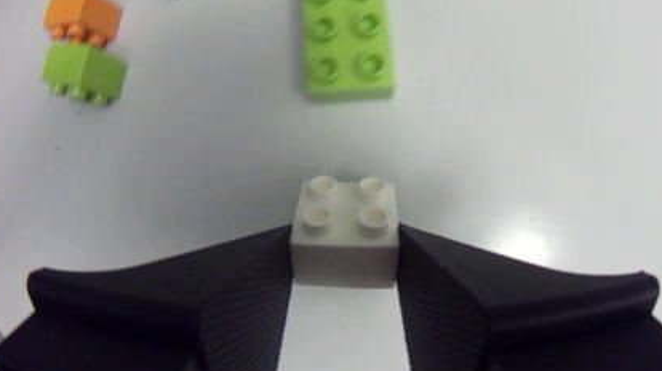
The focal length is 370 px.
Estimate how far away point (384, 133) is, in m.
0.14
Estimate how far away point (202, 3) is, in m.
0.15
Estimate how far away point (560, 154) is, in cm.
13.6
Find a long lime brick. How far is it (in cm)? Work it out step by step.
Pixel: (350, 69)
Endpoints: (304, 25), (386, 19)
Apparent size = √((386 − 304)² + (25 − 19)²) = 82 px
Actual size ≈ 2.9 cm
Distance = focal length × actual size ÷ apparent size = 370 × 2.9 ÷ 82 = 13.1 cm
